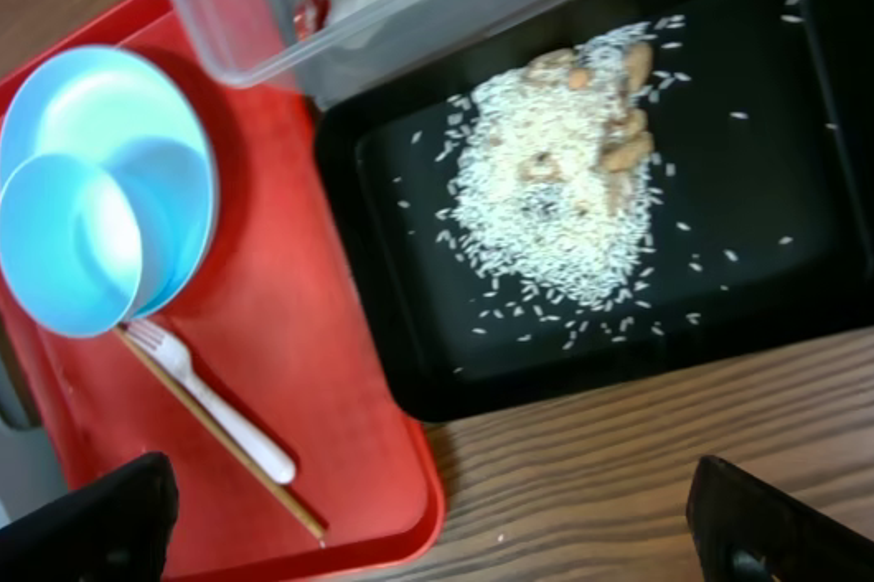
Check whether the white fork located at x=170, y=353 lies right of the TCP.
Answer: no
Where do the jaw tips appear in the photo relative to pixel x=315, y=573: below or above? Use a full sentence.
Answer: In the photo, the jaw tips are above pixel x=315, y=573.
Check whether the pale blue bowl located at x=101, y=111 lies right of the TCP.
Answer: no
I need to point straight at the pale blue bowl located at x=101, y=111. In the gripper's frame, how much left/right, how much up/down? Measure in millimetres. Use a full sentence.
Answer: Aligning the claw with the pale blue bowl located at x=101, y=111 in the tool frame takes 232 millimetres to the left and 27 millimetres up.
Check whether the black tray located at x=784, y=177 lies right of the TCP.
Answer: yes
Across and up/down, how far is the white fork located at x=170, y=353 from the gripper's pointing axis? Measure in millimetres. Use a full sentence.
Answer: The sideways and vertical offset from the gripper's axis to the white fork located at x=170, y=353 is 190 millimetres to the left and 133 millimetres down.
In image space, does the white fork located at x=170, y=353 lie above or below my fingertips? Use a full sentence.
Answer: The white fork located at x=170, y=353 appears above the fingertips in the frame.
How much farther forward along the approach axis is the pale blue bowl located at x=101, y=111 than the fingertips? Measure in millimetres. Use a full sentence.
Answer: Measured along the approach axis, the fingertips are short of the pale blue bowl located at x=101, y=111 by 312 millimetres.
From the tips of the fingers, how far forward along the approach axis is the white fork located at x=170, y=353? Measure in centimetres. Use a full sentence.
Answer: The approach-axis offset between the TCP and the white fork located at x=170, y=353 is 25.5 centimetres.
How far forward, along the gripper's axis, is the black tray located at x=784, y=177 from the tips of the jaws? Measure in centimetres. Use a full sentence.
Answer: The gripper's remaining advance to be level with the black tray located at x=784, y=177 is 20.0 centimetres.
